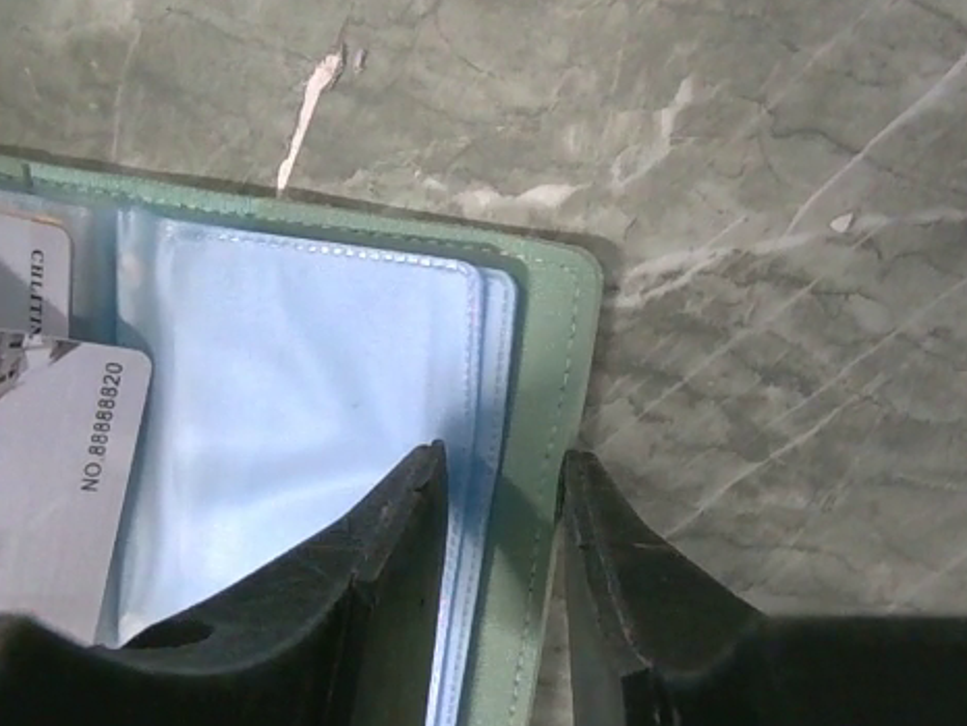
From the viewpoint of this photo, the card holder seen at (137, 222) is 6.1 inches away.
The side of the gripper that the card holder seen at (137, 222) is on is the left.
